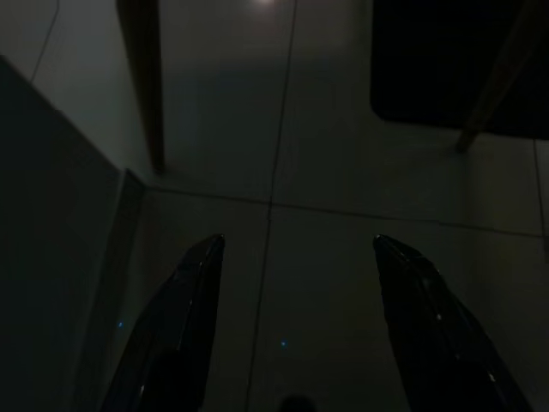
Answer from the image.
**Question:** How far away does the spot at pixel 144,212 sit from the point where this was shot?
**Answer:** Its depth is about 72.5 centimetres.

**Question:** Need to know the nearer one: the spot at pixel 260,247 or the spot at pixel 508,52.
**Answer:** The nearer one is the spot at pixel 508,52.

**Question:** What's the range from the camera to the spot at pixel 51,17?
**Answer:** It's 85.1 centimetres away.

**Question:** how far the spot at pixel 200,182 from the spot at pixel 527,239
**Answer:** I get 73.6 centimetres.

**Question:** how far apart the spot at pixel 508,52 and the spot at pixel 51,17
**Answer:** I'd say 100.7 centimetres.

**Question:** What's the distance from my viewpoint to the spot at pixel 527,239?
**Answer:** The camera is 75.5 centimetres from the spot at pixel 527,239.

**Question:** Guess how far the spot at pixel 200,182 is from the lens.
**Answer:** 75.3 centimetres from the camera.

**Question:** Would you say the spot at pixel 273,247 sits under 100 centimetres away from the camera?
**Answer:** Yes

